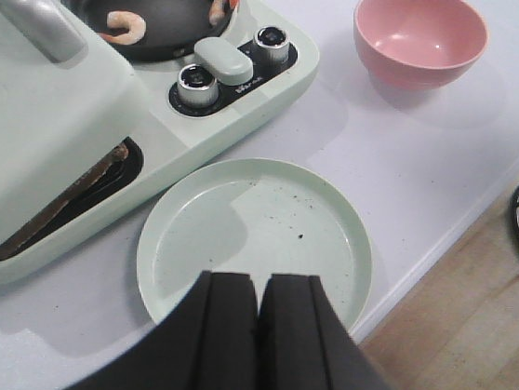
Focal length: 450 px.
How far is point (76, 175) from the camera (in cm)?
29.6
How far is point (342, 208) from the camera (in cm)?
39.0
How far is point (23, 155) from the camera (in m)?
0.28
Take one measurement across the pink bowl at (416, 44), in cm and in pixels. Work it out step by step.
Actual span ≈ 12.7 cm
Opposite edges: (356, 44), (485, 44)
Apparent span = 485 − 356 = 129 px
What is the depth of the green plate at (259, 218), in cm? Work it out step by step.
Actual span ≈ 18.2 cm
Opposite edges: (141, 238), (369, 247)
Apparent span = √((369 − 141)² + (247 − 238)²) = 228 px
Depth = focal length × actual span ÷ apparent span = 450 × 18.2 ÷ 228 = 35.9 cm
